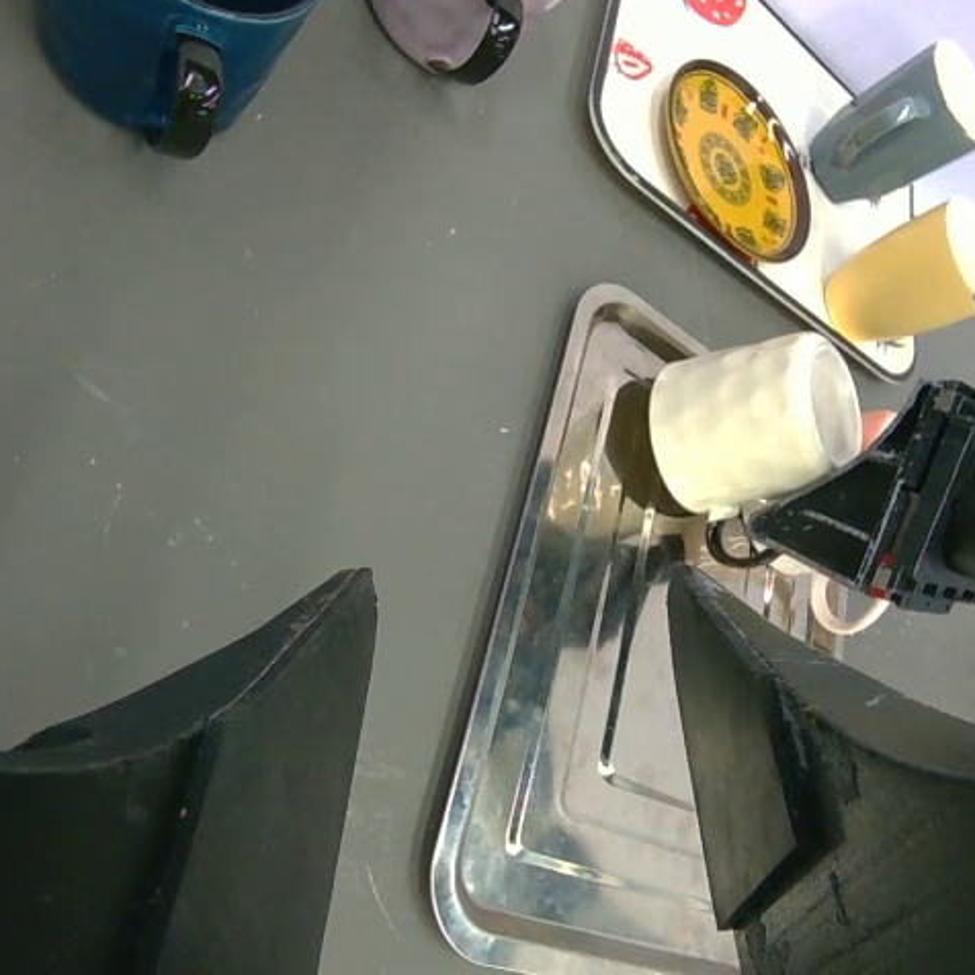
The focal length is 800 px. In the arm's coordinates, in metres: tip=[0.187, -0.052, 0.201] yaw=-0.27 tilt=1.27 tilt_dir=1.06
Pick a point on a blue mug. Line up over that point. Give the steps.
Blue mug: pixel (168, 64)
Spot straight below the gripper: (217, 664)
Gap right in the image ≈ -0.059 m
Gap up in the image ≈ 0.195 m
Image right, in the arm's axes = (cos(yaw), sin(yaw)) = (cos(-0.27), sin(-0.27)) = (0.964, -0.267)
Image up, in the arm's axes = (-sin(yaw), cos(yaw)) = (0.267, 0.964)
Move = gap right × image right + gap up × image up = -0.059 × (0.964, -0.267) + 0.195 × (0.267, 0.964) = (-0.005, 0.204) m
Goal = tip + move = (0.187, -0.052) + (-0.005, 0.204) = (0.182, 0.152) m
Length of the move = √((-0.005)² + 0.204²) = 0.204 m
Lined up to begin with (within 0.02 m)? 0.204 ≥ 0.02, so no
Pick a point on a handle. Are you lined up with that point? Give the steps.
Handle: pixel (187, 134)
Spot straight below the gripper: (217, 664)
Gap right in the image ≈ -0.050 m
Gap up in the image ≈ 0.169 m
Image right, in the arm's axes = (cos(yaw), sin(yaw)) = (cos(-0.27), sin(-0.27)) = (0.964, -0.267)
Image up, in the arm's axes = (-sin(yaw), cos(yaw)) = (0.267, 0.964)
Move = gap right × image right + gap up × image up = -0.050 × (0.964, -0.267) + 0.169 × (0.267, 0.964) = (-0.003, 0.176) m
Goal = tip + move = (0.187, -0.052) + (-0.003, 0.176) = (0.184, 0.124) m
Length of the move = √((-0.003)² + 0.176²) = 0.176 m
Lined up (within 0.02 m)? 0.176 ≥ 0.02, so no
